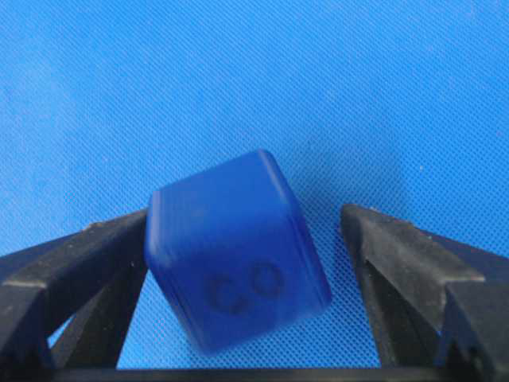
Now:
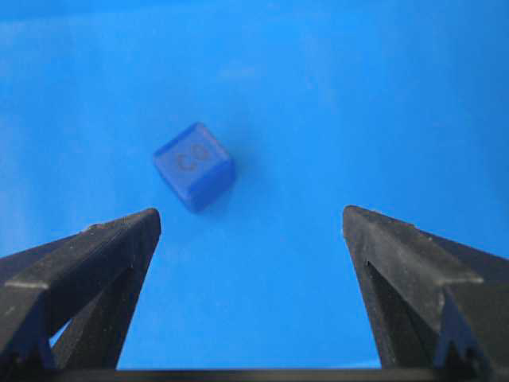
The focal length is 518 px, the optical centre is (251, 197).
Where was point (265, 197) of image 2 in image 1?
hidden
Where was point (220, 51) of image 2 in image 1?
out of view
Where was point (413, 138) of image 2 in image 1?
out of view
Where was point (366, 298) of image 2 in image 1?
on the gripper
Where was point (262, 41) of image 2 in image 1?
out of view
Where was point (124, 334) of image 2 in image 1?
on the gripper
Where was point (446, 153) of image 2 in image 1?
out of view
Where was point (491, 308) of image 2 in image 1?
on the gripper
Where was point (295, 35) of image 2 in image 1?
out of view
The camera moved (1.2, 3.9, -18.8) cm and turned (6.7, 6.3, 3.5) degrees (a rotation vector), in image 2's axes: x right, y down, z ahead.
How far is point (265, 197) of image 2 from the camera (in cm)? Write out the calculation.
Match in image 1: hidden, so can't triangulate
Estimated depth ≈ 36.3 cm
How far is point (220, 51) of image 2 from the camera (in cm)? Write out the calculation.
Match in image 1: out of view, so can't triangulate
Estimated depth ≈ 39.2 cm
